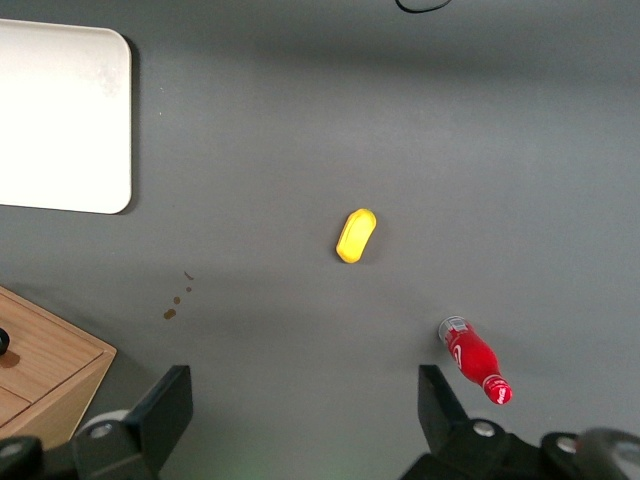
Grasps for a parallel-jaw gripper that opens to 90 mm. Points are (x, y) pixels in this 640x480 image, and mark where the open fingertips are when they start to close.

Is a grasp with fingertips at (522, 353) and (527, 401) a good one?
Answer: No

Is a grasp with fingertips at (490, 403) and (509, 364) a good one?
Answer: Yes

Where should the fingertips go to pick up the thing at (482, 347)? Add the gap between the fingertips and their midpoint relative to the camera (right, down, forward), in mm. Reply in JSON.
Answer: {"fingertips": [[469, 387], [508, 369]], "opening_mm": 52, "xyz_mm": [202, 170, 471]}

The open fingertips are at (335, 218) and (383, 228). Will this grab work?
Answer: Yes

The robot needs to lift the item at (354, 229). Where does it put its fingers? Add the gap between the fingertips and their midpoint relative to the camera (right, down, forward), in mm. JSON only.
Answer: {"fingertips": [[336, 225], [371, 241]], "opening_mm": 58, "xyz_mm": [44, -11, 584]}

